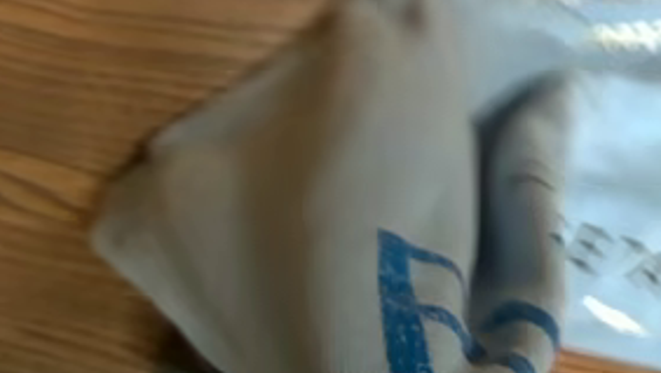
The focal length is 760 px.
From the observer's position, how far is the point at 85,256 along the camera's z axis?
257 mm

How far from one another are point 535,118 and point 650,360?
0.351ft

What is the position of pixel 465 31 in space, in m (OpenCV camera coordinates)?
(0.048, -0.055, 0.267)

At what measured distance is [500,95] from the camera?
268mm

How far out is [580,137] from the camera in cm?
27.0

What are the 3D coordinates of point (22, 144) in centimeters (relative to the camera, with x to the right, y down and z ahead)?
(-9.9, -1.4, 25.2)

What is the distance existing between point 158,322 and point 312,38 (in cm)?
11.0

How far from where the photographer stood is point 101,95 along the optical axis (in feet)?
0.836

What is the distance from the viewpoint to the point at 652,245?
0.902 feet

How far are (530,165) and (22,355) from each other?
0.595 ft

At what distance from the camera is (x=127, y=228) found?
248 mm

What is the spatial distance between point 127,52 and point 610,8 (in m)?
0.173

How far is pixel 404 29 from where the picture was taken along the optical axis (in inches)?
10.16

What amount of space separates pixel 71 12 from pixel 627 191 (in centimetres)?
20.2

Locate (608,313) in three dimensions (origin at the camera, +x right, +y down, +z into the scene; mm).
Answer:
(104, 47, 277)

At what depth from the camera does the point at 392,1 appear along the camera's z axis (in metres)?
0.261

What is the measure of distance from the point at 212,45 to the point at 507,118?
10.5cm

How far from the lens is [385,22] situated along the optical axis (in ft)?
0.847
